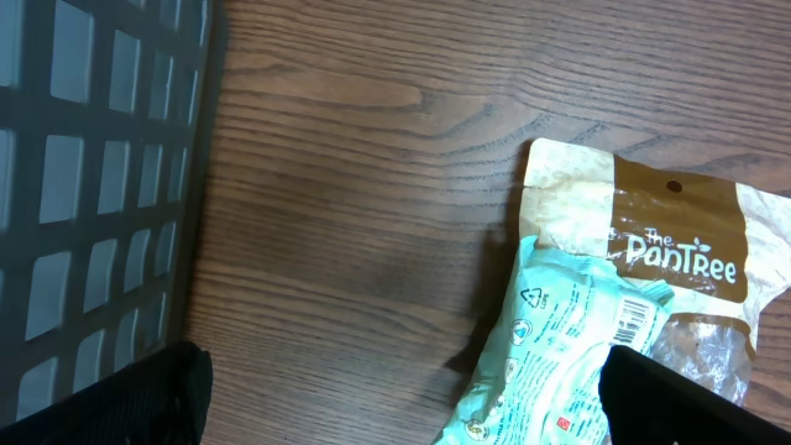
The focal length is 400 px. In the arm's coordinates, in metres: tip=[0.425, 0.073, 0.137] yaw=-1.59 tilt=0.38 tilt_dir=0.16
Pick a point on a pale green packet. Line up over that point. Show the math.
Pale green packet: at (575, 313)
Spot straight below the gripper: (411, 260)
Error right in the image ≈ 0.075 m
Error up in the image ≈ -0.013 m
Image right, in the arm's axes = (cos(yaw), sin(yaw)) = (cos(-1.59), sin(-1.59)) = (-0.019, -1.000)
Image up, in the arm's axes = (-sin(yaw), cos(yaw)) = (1.000, -0.019)
Move = error right * image right + error up * image up = 0.075 * (-0.019, -1.000) + (-0.013) * (1.000, -0.019) = (-0.014, -0.075) m
Goal = tip + move = (0.425, 0.073) + (-0.014, -0.075) = (0.411, -0.002) m
Distance to move = sqrt((-0.014)^2 + (-0.075)^2) = 0.076 m
Lined up already (within 0.02 m)? 0.076 >= 0.02, so no
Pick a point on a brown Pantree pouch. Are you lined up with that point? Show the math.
Brown Pantree pouch: at (687, 229)
Spot straight below the gripper: (411, 260)
Error right in the image ≈ 0.137 m
Error up in the image ≈ 0.024 m
Image right, in the arm's axes = (cos(yaw), sin(yaw)) = (cos(-1.59), sin(-1.59)) = (-0.019, -1.000)
Image up, in the arm's axes = (-sin(yaw), cos(yaw)) = (1.000, -0.019)
Move = error right * image right + error up * image up = 0.137 * (-0.019, -1.000) + 0.024 * (1.000, -0.019) = (0.021, -0.137) m
Goal = tip + move = (0.425, 0.073) + (0.021, -0.137) = (0.446, -0.064) m
Distance to move = sqrt(0.021^2 + (-0.137)^2) = 0.139 m
Lined up (within 0.02 m)? 0.139 >= 0.02, so no
